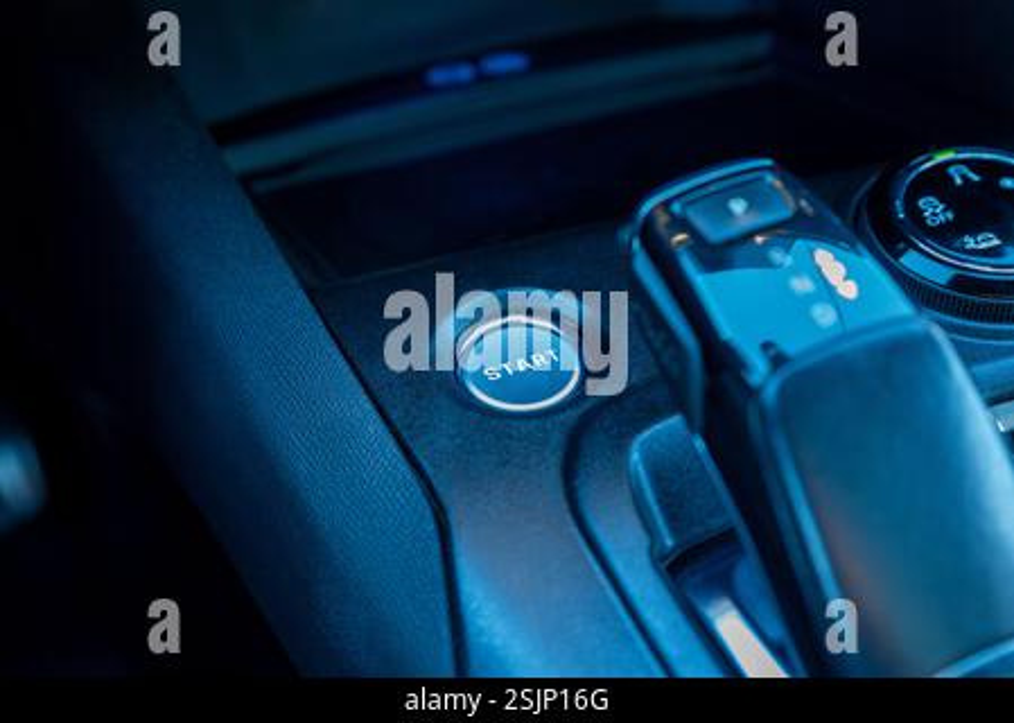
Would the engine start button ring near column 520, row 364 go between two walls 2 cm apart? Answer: No
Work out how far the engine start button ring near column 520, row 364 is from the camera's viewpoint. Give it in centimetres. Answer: 49.4 cm
